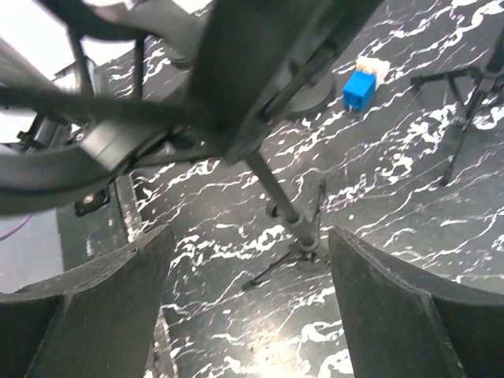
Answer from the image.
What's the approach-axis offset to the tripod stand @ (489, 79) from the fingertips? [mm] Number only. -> 211
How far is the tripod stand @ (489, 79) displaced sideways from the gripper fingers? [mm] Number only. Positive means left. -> -245
